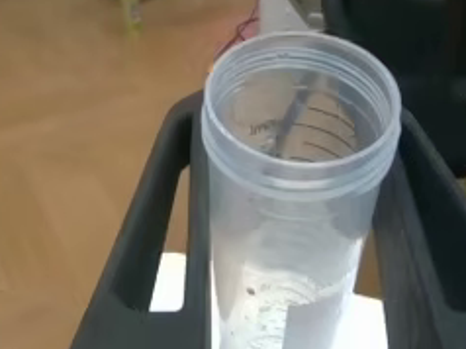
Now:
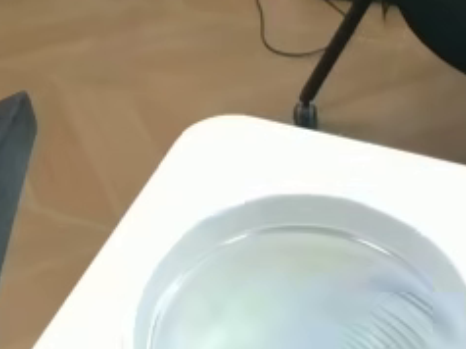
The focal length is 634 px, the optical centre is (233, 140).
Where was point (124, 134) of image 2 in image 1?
[91, 211]
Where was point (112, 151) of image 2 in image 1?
[80, 229]
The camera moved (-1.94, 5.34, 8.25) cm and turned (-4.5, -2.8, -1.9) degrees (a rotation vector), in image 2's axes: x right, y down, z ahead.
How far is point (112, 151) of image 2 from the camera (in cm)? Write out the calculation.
Same point in image 1: (80, 229)
Lens distortion: small
Corrected for the turn = (80, 229) rotated by (4.5, 2.8, 1.9) degrees = (111, 174)
Disparity in y = 174 - 151 = 23 px
Pixels from centre = 174 - 140 = 34 px
Depth = (focal length × move down - pixels from centre × move ahead) / disparity = (634 × 5.34 - 34 × 8.25) / 23 = (3385.56 - 280.5) / 23 = 3105.06 / 23 = 135.0 cm
